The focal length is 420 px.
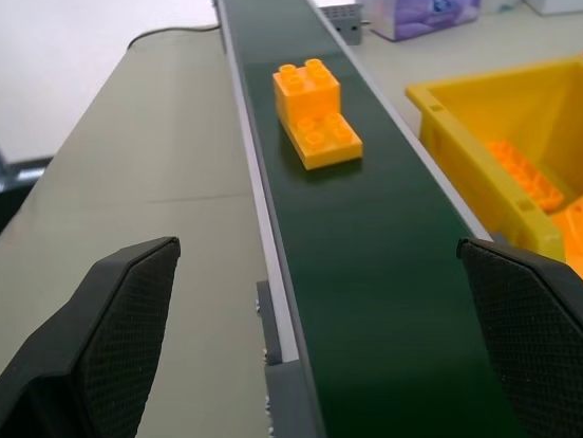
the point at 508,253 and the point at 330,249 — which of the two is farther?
the point at 330,249

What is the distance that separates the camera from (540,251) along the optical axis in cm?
16.1

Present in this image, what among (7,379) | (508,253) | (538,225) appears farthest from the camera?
(538,225)

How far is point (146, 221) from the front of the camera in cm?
30.6

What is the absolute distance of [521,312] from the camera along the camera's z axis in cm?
7.8

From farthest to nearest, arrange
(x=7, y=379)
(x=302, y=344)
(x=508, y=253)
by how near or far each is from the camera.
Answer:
(x=302, y=344), (x=508, y=253), (x=7, y=379)

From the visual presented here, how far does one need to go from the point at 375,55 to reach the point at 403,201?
32.9cm

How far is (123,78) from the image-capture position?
0.485 metres

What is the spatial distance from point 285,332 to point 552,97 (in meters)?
0.247

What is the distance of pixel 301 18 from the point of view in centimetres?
37.9

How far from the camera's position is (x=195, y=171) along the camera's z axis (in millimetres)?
341

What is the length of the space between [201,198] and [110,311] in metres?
0.258

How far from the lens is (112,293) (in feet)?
0.223

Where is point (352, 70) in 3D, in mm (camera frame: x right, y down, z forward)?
(42, -102, 287)

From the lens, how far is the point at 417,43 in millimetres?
472

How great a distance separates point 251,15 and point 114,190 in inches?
8.37

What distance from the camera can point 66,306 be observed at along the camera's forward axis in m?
0.066

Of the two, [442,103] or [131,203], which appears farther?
[131,203]

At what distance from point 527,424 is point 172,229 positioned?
0.258 meters

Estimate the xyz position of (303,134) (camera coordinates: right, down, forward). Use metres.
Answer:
(0.006, -0.044, 0.217)

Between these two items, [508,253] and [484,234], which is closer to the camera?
[508,253]

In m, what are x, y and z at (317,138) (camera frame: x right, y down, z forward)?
(0.013, -0.041, 0.212)

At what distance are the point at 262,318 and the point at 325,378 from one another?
3.1 cm
